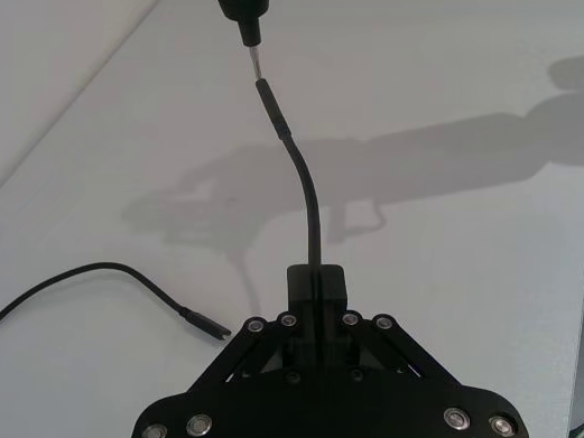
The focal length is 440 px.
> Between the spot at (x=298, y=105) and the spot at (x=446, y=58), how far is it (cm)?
I'd say 15.6 cm.
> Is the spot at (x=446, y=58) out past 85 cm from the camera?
no
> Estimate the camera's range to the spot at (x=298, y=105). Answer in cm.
I'd estimate 42.2 cm.
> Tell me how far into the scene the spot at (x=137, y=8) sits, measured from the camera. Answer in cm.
Around 62.0 cm.
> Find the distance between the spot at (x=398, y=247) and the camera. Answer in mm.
The depth is 301 mm.
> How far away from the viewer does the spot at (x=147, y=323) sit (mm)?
297 mm.
